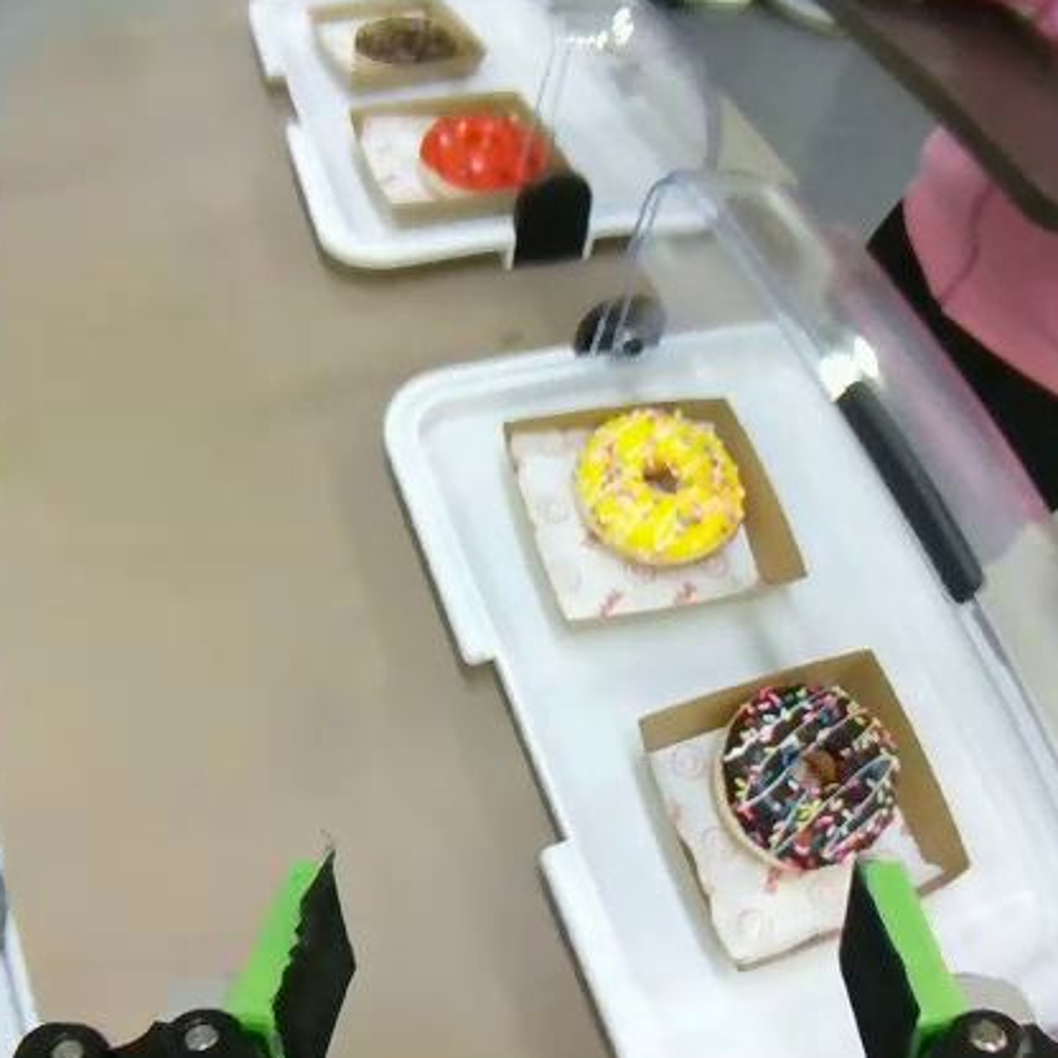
Prompt: Treated as a south-up map, would the yellow donut at <657, 479> lie to the south of the sprinkled dark donut at <810, 771>?
A) yes
B) no
Response: A

Prompt: To push the sprinkled dark donut at <810, 771> off the nearer of the photo's left and right edges, which side of it do I poke, left or right?
A) left
B) right
Response: A

